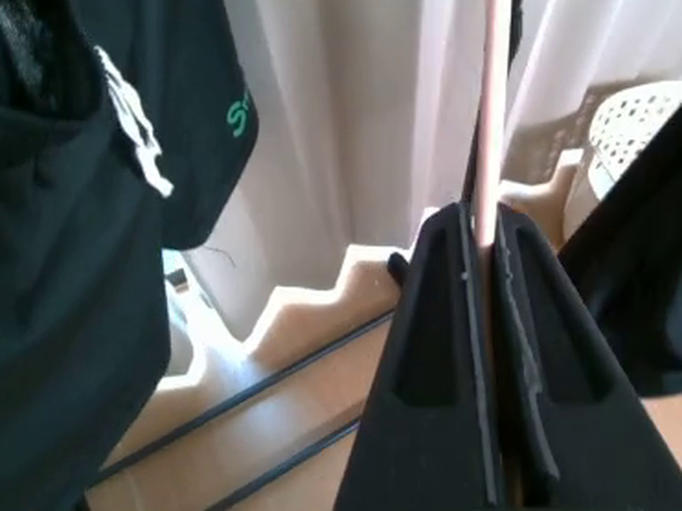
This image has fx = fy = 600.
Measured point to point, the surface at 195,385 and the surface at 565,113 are 36.2 inches apart.
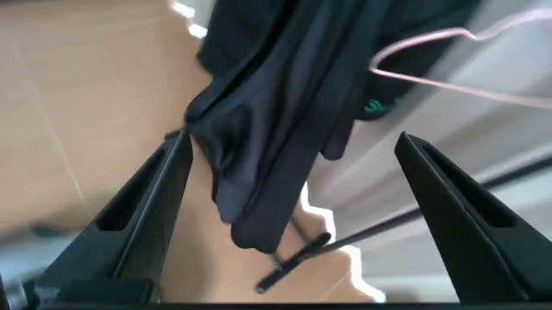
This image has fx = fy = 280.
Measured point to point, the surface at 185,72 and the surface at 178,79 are 2.2 inches apart.
